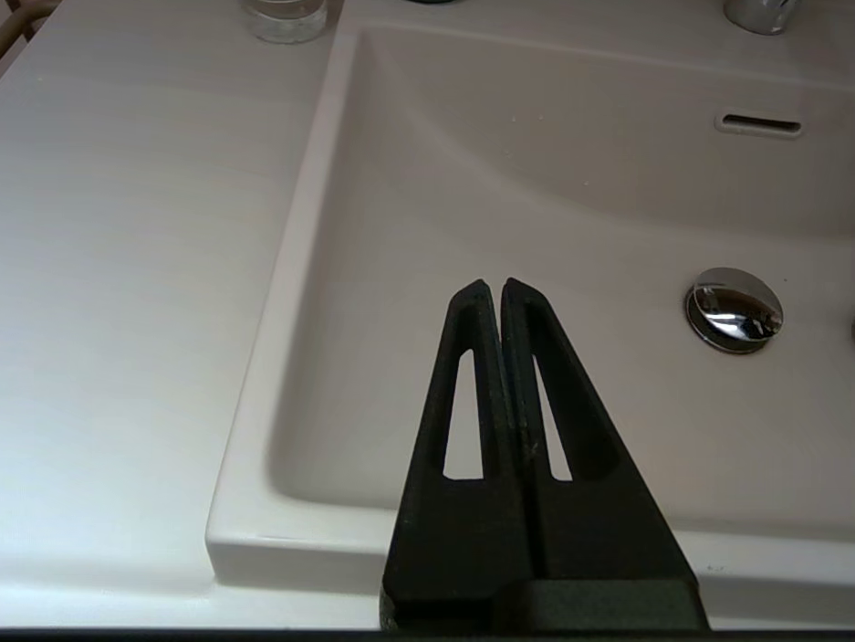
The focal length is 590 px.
For someone standing behind the camera and looking the same way, is the sink basin @ (590, 171) to their left or right?
[a] left [b] right
[b] right
If the chrome drain plug were pushed to the left in the image, would it end up nearer the photo's centre?
[a] yes [b] no
[a] yes
